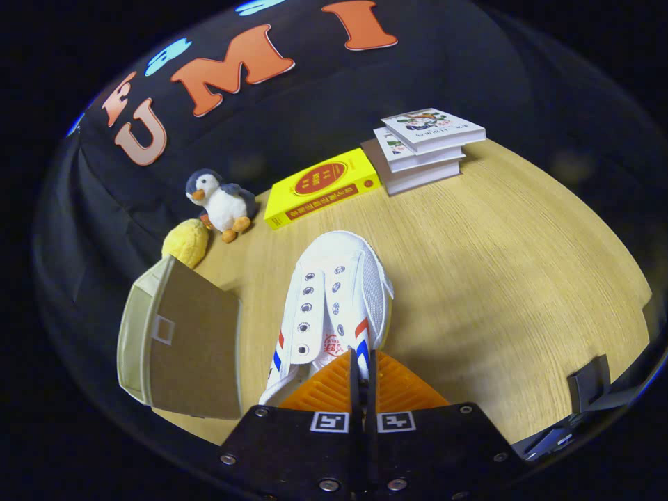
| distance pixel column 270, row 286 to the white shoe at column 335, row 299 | 25.2 cm |
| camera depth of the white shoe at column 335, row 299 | 16.1 cm |
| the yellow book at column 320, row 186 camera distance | 47.1 cm |
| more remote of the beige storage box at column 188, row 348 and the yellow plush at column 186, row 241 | The yellow plush |
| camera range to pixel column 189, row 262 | 55.6 cm |
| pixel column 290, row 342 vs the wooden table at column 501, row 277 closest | Pixel column 290, row 342 |
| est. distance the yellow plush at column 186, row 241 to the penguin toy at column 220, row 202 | 16.0 cm |
